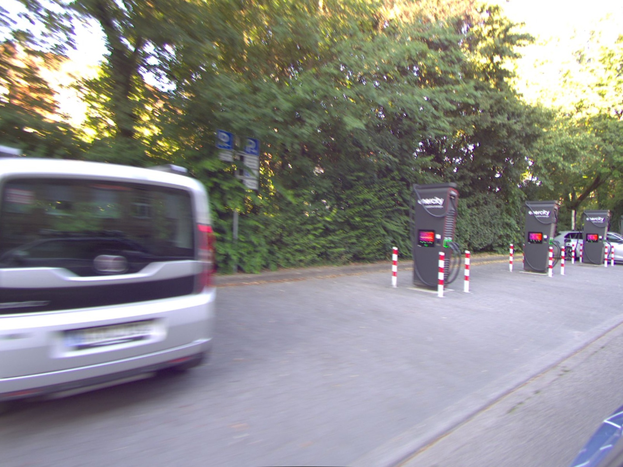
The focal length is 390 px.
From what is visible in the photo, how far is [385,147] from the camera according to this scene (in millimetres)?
12509

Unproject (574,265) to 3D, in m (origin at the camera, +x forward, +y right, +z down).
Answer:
(15.38, 10.35, 1.21)

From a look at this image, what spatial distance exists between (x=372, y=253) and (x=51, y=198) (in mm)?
10931

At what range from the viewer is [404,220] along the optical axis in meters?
13.5

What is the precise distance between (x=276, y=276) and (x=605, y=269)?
1260cm

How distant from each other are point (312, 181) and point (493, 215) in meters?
11.2

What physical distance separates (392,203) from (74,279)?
11.9 m

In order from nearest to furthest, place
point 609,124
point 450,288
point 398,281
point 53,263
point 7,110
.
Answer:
point 53,263, point 7,110, point 450,288, point 398,281, point 609,124

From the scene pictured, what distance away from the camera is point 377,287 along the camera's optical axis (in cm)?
860

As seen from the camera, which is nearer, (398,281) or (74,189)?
(74,189)

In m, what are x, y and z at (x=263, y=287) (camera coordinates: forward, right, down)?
(8.04, -1.00, 1.07)

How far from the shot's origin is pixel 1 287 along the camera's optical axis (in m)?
2.40

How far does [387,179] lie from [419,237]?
434 cm

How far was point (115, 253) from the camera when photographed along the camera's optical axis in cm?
273

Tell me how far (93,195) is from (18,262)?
639mm

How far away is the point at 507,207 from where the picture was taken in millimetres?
20181

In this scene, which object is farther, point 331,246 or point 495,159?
point 495,159

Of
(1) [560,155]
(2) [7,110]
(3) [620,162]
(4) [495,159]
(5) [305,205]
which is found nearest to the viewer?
(2) [7,110]

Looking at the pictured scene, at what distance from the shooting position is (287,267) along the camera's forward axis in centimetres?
1044

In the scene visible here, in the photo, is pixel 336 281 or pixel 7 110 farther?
pixel 336 281

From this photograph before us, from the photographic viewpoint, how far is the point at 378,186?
40.8ft

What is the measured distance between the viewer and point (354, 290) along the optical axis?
320 inches

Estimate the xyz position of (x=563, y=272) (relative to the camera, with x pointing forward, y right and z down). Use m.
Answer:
(12.78, 8.25, 1.23)
